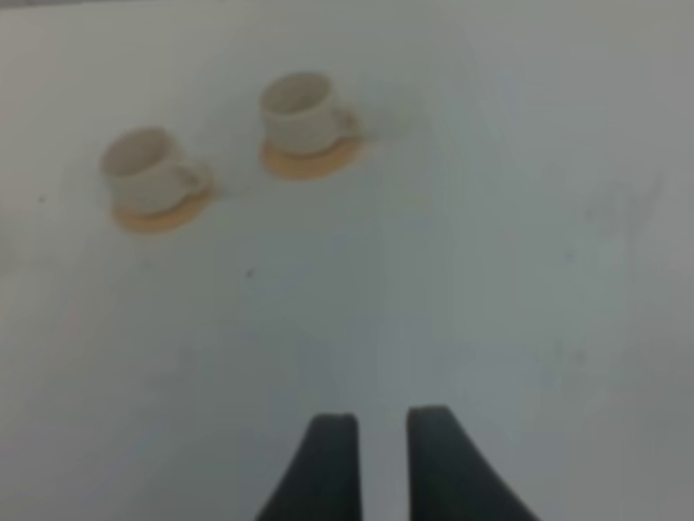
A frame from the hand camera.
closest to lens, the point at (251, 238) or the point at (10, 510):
the point at (10, 510)
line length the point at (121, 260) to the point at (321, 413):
18.7 centimeters
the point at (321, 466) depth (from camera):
9.9 centimeters
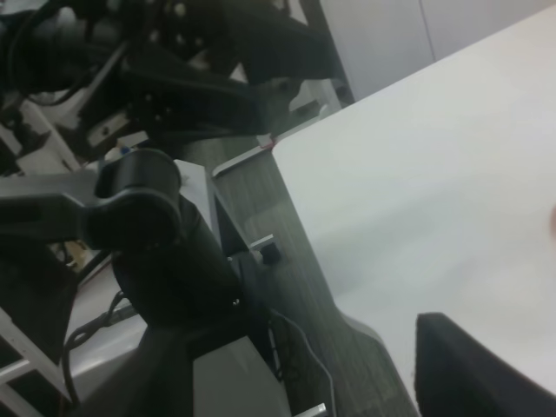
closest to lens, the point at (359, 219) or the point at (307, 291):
the point at (359, 219)
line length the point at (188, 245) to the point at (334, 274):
13.7 centimeters
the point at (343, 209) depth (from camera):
53.3 centimeters
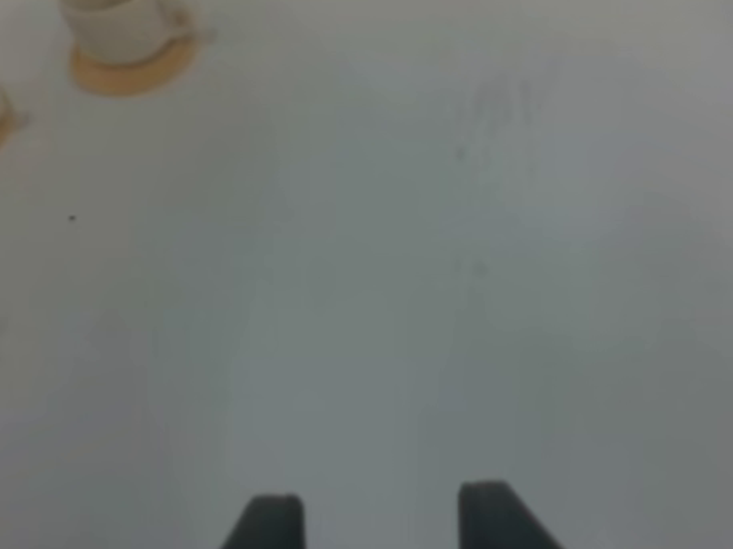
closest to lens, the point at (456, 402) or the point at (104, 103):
the point at (456, 402)
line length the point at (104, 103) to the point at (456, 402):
25.9 centimeters
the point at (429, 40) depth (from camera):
49.0 centimeters
